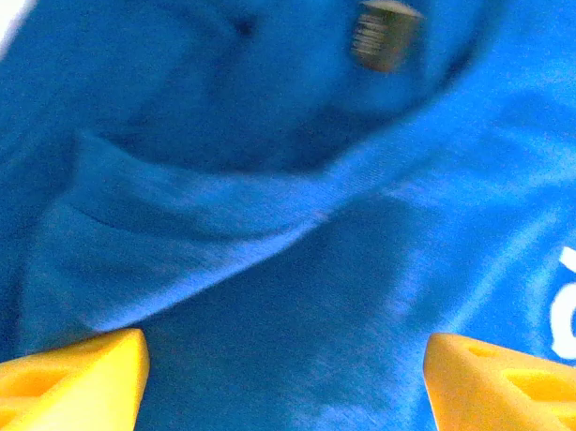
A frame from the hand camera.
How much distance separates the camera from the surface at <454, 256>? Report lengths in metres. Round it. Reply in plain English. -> The surface at <454, 256> appears at a camera distance of 0.12 metres.
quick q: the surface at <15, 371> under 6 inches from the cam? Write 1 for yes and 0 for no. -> 1
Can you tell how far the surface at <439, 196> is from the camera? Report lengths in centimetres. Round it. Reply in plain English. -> Along the camera's viewing axis, the surface at <439, 196> is 11 centimetres out.
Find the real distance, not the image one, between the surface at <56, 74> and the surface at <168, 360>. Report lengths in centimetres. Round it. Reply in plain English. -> The surface at <56, 74> and the surface at <168, 360> sit about 8 centimetres from each other.
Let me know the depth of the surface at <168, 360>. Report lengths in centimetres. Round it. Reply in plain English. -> The z-distance from the camera to the surface at <168, 360> is 10 centimetres.
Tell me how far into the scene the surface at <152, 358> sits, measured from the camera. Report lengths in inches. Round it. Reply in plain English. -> The range from the camera to the surface at <152, 358> is 4 inches.
